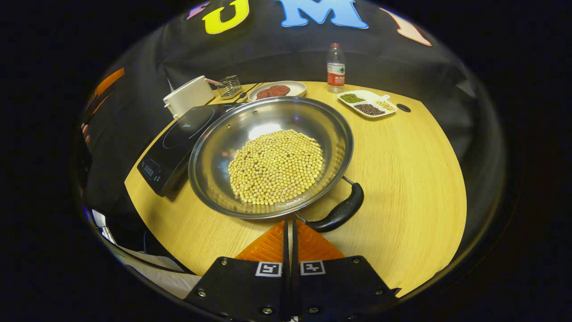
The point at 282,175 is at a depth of 22.4 cm.
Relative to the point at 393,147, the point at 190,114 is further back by 14.2 cm.
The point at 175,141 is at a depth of 28.6 cm.
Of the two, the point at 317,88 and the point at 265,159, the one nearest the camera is the point at 265,159.
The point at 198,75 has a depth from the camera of 55.2 cm.
